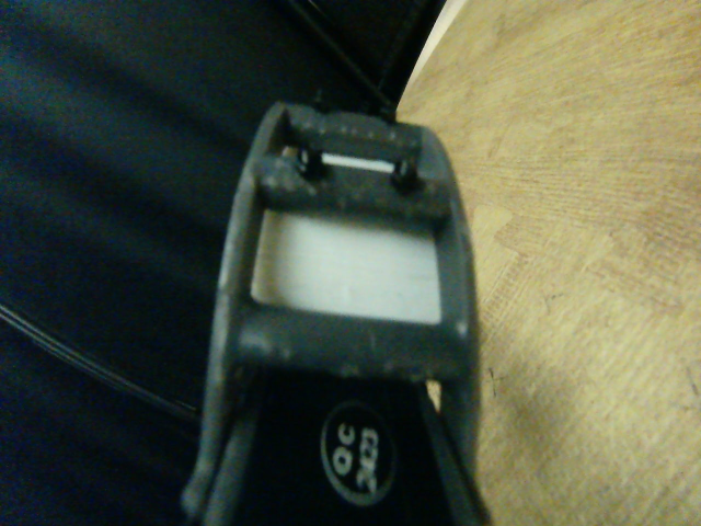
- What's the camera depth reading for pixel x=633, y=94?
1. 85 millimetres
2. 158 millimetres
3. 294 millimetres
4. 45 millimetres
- 2. 158 millimetres
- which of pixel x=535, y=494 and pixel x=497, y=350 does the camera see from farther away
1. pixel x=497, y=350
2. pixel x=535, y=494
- 1. pixel x=497, y=350
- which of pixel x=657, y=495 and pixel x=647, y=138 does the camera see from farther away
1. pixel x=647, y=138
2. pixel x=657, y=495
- 1. pixel x=647, y=138
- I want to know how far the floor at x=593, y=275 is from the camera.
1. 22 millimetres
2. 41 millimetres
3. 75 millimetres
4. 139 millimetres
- 4. 139 millimetres
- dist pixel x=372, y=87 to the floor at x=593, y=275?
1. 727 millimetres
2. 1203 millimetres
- 1. 727 millimetres
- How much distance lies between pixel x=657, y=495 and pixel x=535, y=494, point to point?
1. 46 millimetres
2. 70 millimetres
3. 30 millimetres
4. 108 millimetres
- 1. 46 millimetres
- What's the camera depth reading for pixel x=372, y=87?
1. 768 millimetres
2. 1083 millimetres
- 1. 768 millimetres
